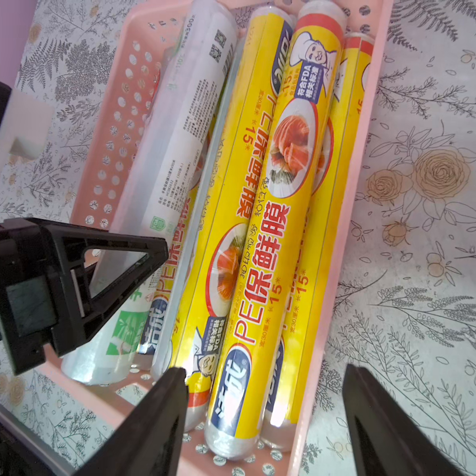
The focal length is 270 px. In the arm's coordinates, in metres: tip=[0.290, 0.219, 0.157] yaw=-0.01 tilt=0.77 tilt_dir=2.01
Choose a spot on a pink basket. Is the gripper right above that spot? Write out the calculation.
Pink basket: pixel (154, 18)
Spot straight below the gripper: (308, 351)
Offset right in the picture ≈ -0.147 m
Offset up in the picture ≈ 0.281 m
Picture right, in the arm's axes = (cos(yaw), sin(yaw)) = (cos(-0.01), sin(-0.01)) = (1.000, -0.010)
Picture up, in the arm's axes = (-sin(yaw), cos(yaw)) = (0.010, 1.000)
Move = offset right · picture right + offset up · picture up = -0.147 · (1.000, -0.010) + 0.281 · (0.010, 1.000) = (-0.144, 0.282) m
New position = tip + move = (0.290, 0.219) + (-0.144, 0.282) = (0.146, 0.501) m
Length of the move = √((-0.144)² + 0.282²) = 0.317 m
Lined up (within 0.02 m)? 0.317 ≥ 0.02, so no
